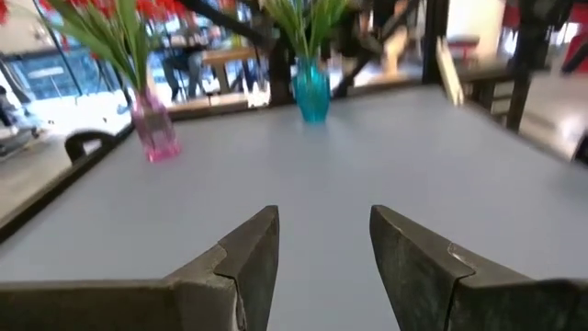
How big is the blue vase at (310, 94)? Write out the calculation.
Physical span ≈ 12.0 cm
Opposite edges: (310, 60), (310, 122)
Apparent span = 122 - 60 = 62 px
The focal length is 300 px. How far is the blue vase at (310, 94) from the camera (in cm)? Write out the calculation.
Distance from the camera = focal length * physical span / apparent span = 300 * 12.0 / 62 = 58.1 cm
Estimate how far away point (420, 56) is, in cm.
69.9
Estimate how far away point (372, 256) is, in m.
0.286
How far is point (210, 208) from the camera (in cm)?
39.1
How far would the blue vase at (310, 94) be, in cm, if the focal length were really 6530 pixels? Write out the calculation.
Distance from the camera = focal length * physical span / apparent span = 6530 * 12.0 / 62 = 1263.9 cm
